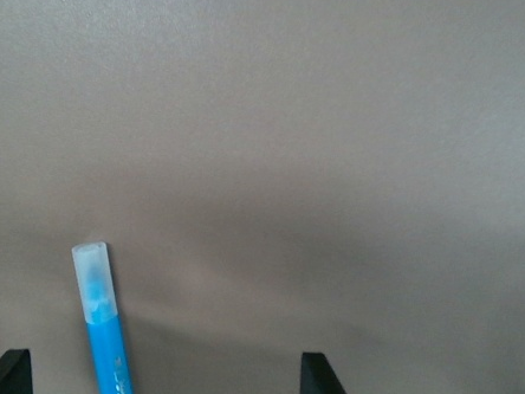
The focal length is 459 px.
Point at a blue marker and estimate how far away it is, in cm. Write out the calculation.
Position in the image: (111, 357)
Edge pixels: (94, 365), (127, 359)
Size in the image = √((127 - 94)² + (365 - 359)²) = 34 px
Physical size ≈ 1.5 cm
Distance from the camera = focal length × physical size / size in the image = 459 × 1.5 / 34 = 20.2 cm
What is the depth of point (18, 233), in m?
0.21
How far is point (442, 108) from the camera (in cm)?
19.8
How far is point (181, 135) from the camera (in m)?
0.20
